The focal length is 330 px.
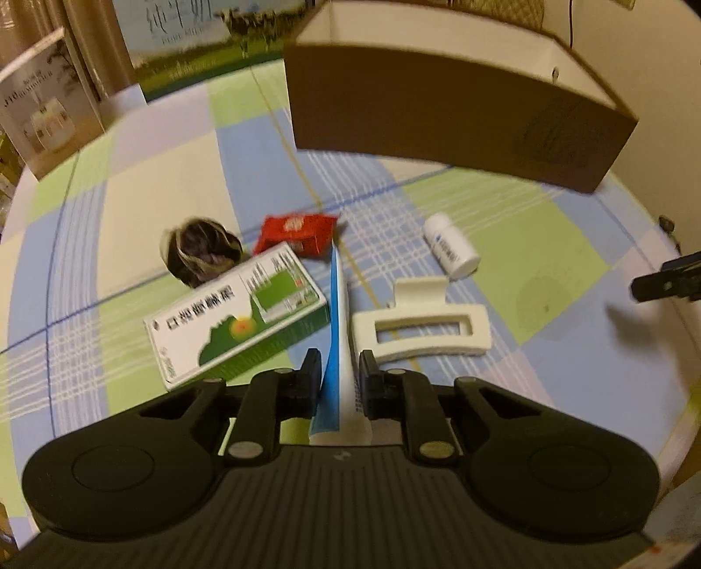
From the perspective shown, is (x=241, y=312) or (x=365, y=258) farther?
(x=365, y=258)

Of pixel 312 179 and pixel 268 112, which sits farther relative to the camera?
pixel 268 112

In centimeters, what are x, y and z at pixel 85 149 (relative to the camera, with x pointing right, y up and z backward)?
(-38.0, 19.1, -34.1)

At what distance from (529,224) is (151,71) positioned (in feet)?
1.727

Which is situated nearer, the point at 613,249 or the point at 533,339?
the point at 533,339

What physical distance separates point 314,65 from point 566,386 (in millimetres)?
318

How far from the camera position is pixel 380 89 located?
23.9cm

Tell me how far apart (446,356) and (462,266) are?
2.53 inches

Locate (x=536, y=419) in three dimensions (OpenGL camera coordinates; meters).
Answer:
(0.047, -0.035, -0.064)

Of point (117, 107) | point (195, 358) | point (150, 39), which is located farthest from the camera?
point (117, 107)

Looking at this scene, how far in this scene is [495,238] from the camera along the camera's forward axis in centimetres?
25.9

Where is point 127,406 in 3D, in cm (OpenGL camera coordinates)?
(-15.6, -9.3, -18.6)

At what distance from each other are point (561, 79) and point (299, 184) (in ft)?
1.319

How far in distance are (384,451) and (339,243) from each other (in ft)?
0.676

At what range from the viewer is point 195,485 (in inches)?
1.82

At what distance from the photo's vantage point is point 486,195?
28.5cm

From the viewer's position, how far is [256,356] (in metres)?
0.196

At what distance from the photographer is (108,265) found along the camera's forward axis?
0.805 feet

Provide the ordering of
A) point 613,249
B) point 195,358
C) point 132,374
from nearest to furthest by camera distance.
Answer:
1. point 195,358
2. point 132,374
3. point 613,249

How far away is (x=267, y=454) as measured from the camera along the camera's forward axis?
0.059m

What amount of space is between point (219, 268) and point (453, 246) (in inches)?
6.40

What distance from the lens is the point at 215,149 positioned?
31.8 cm

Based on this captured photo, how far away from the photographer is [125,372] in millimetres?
199
